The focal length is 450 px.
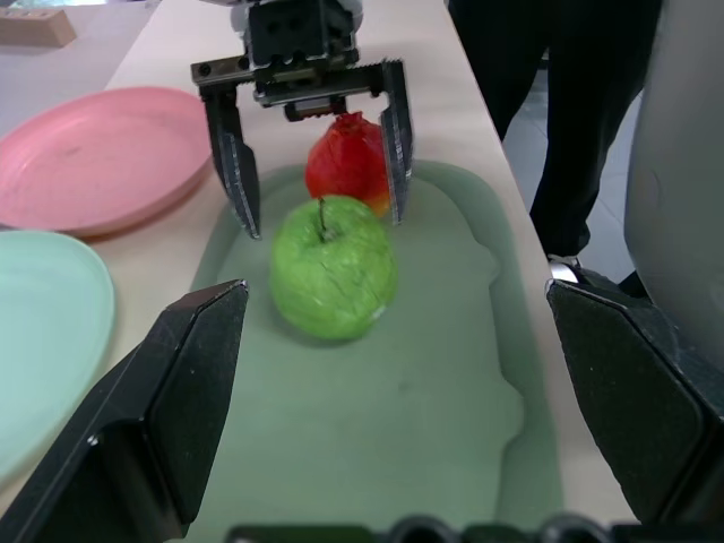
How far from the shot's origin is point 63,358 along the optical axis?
251mm

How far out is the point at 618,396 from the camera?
7.7 cm

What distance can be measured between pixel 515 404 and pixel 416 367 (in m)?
0.052

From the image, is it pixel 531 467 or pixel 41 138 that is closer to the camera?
pixel 531 467

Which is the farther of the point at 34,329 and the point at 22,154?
the point at 22,154

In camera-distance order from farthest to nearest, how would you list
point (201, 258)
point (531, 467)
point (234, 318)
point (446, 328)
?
point (201, 258), point (446, 328), point (531, 467), point (234, 318)

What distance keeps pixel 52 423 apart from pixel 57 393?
0.063 ft

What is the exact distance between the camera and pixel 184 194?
0.341m

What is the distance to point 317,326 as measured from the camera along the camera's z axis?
223 mm

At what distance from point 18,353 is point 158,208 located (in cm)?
12.5

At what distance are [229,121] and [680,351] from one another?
22.1 cm

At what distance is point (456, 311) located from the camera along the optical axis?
0.845ft

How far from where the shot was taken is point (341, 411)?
0.225m

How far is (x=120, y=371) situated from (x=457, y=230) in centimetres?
25.8

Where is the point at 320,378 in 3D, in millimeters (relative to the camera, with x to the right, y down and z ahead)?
(-21, 55, 238)

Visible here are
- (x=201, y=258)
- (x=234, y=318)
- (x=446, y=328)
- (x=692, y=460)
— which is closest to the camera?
(x=692, y=460)

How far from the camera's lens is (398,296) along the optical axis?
0.875 ft

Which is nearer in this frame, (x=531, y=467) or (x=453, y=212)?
(x=531, y=467)

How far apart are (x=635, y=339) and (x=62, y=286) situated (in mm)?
312

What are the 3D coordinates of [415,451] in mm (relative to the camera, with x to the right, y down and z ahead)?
(26, 83, 208)

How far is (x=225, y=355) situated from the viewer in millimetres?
87

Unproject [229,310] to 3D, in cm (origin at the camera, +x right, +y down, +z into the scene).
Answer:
(-2.6, 0.7, 9.0)

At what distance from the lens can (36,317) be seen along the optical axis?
270 millimetres
